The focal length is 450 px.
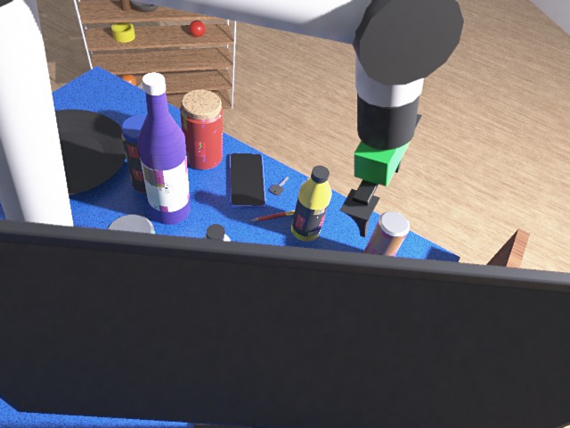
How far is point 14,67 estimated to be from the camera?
0.31 metres

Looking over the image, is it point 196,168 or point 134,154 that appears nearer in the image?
point 134,154

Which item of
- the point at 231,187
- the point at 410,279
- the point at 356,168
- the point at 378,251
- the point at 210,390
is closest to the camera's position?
the point at 410,279

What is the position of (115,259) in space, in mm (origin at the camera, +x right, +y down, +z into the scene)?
(-90, 24, 239)

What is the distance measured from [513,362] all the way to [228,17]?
325 millimetres

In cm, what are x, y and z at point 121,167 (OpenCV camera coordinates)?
(-33.9, -9.7, 93.0)

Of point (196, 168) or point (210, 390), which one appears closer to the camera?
point (210, 390)

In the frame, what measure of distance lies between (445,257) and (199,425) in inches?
21.64

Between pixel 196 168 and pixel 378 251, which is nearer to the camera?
pixel 378 251

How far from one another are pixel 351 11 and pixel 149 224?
510 mm

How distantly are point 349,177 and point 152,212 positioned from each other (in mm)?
1574

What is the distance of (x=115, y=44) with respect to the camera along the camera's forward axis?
206.8cm

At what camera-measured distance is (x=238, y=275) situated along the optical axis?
0.816 feet

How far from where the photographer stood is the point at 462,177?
2.40 m

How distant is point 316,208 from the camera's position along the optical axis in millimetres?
791

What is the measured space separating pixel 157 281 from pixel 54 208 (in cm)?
23.6

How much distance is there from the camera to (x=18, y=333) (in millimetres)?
323

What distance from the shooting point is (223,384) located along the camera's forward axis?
0.40 metres

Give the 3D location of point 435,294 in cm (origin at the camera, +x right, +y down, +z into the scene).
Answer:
(8.6, 4.6, 25.8)

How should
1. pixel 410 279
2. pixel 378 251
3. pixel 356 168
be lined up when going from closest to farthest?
pixel 410 279
pixel 356 168
pixel 378 251

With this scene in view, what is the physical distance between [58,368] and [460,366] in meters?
0.33

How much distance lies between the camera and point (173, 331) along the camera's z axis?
1.019 feet

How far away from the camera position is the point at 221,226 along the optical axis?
72.5cm
